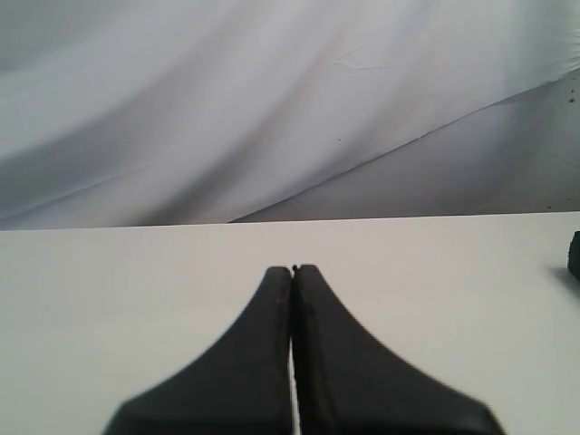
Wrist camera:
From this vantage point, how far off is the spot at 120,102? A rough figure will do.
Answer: 87 cm
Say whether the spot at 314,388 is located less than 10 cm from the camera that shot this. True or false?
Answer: true
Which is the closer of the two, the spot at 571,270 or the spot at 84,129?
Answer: the spot at 571,270
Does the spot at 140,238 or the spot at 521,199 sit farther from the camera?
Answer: the spot at 521,199
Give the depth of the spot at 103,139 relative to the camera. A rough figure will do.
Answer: 89 cm
